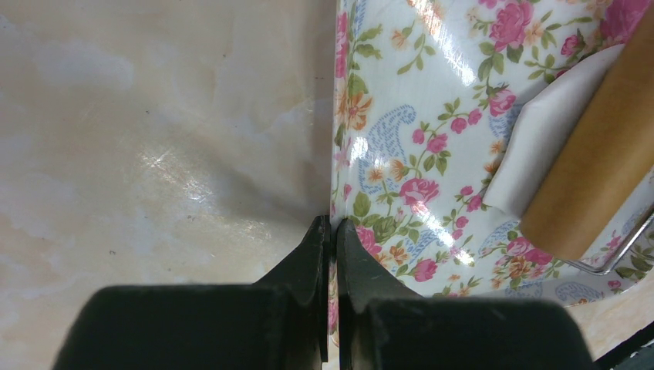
By how much, and which way, is the wooden rolling pin off to the side of the gripper? No need to be exact.
Right 11 cm
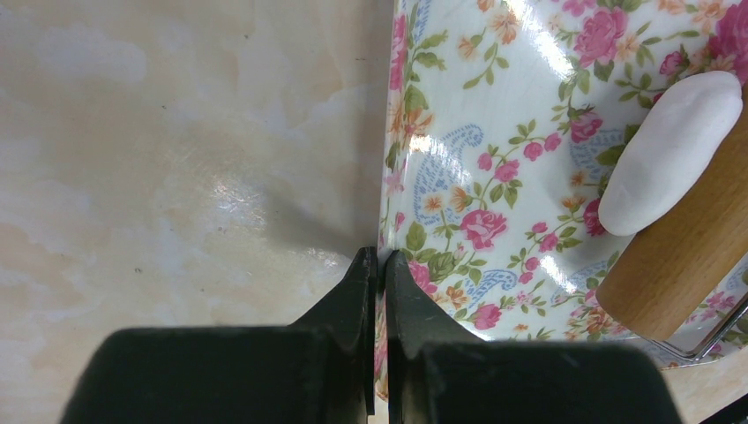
By how much, and which way, is the wooden rolling pin off to the side of the gripper? No need to be exact.
Right 11 cm
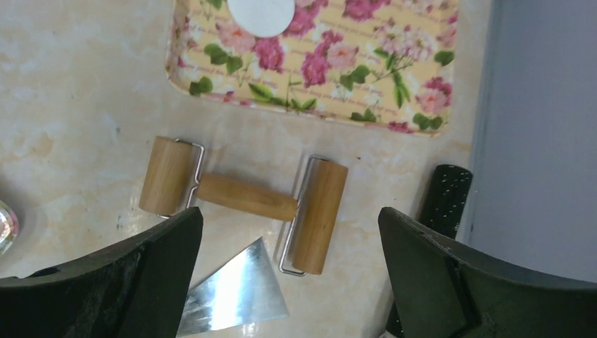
By how much, and which way, is the roller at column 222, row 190 off to the side of the gripper? No need to be exact.
Left 6 cm
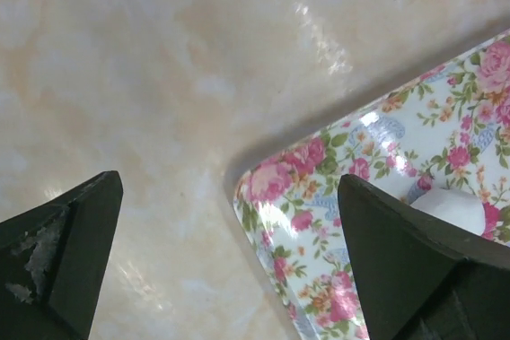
By how much, and which way, is the white dough off to the side of the gripper? No need to be exact.
Right 15 cm
